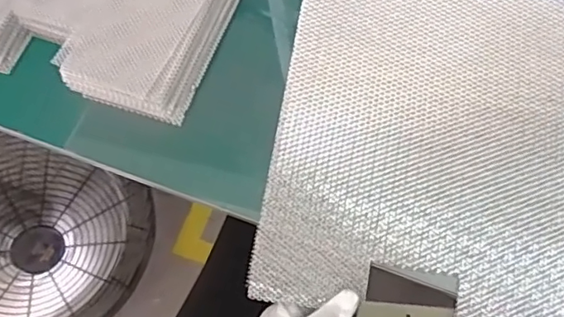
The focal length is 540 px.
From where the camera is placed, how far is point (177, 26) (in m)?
0.517

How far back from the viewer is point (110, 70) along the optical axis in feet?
1.695

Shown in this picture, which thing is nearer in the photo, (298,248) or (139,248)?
(298,248)

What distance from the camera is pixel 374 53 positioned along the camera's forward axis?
1.683 ft

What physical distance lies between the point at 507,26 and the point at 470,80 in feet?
0.227

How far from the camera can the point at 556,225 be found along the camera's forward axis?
445 millimetres

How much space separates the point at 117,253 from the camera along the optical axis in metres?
1.062

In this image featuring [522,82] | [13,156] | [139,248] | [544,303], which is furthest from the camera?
[139,248]

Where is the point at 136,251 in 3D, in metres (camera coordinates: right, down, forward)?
(-0.274, 0.177, 1.086)

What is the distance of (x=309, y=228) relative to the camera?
0.467 meters

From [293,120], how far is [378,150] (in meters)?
0.080

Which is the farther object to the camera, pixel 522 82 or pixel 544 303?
pixel 522 82

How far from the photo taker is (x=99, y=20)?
53.6 centimetres

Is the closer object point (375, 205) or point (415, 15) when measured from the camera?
point (375, 205)

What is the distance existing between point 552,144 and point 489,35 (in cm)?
12.3

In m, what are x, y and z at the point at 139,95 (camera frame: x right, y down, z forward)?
(-0.126, -0.057, 0.506)

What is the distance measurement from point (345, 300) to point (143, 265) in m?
0.735

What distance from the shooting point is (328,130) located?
48.6 centimetres

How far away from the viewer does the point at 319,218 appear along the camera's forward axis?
0.467 meters

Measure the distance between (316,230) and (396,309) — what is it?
0.307 feet

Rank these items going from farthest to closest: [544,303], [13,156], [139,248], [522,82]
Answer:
[139,248] > [13,156] > [522,82] > [544,303]

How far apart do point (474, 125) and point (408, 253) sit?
133mm

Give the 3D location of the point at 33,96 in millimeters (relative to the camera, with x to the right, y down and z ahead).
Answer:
(-241, -61, 565)
